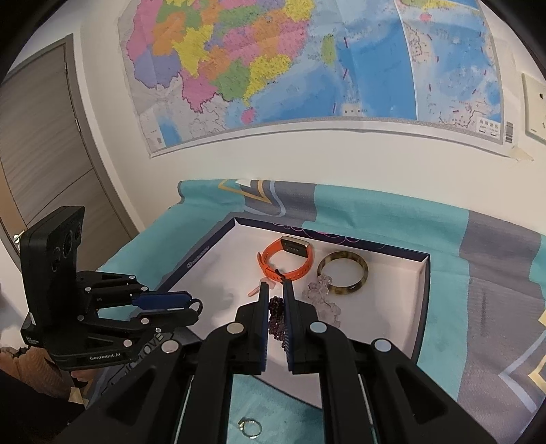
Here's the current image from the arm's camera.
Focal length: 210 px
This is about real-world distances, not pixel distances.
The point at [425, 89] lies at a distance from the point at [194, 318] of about 14.3 in.
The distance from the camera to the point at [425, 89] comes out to 6.2 in.
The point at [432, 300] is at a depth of 6.9 in.
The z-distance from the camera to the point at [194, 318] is 6.6 in.
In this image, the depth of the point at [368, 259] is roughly 9.5 in.
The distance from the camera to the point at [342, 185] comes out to 12.7 in.
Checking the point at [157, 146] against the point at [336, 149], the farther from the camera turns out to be the point at [157, 146].
